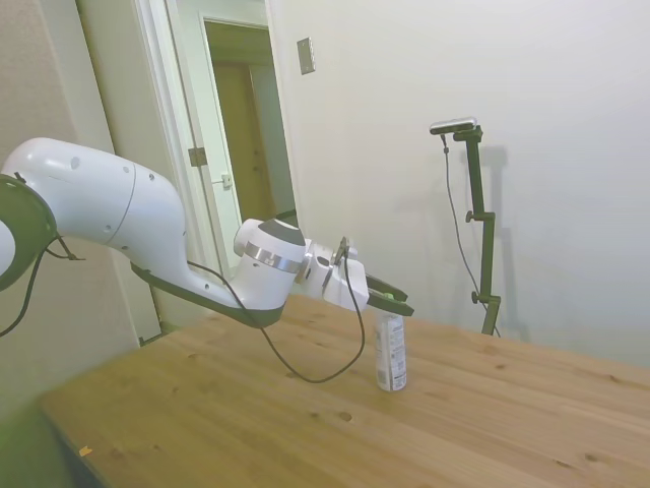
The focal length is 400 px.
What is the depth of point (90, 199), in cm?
44.4
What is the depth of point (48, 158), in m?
0.423
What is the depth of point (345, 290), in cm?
67.8
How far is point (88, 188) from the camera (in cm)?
44.1
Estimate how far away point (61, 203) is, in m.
0.429
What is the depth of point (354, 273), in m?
0.769
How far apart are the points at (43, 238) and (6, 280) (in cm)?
5.1
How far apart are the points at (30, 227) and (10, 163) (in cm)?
10.5
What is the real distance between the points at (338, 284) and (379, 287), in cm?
15.6
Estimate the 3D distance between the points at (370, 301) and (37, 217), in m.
0.514
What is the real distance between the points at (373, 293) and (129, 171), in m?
0.442
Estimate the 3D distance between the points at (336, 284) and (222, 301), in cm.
18.9
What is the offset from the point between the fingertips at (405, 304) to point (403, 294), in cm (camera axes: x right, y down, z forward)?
0.1, -1.6, 2.6
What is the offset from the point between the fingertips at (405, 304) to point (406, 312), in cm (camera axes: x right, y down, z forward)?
-0.5, 1.0, -3.5
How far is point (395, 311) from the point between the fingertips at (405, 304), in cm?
4.8
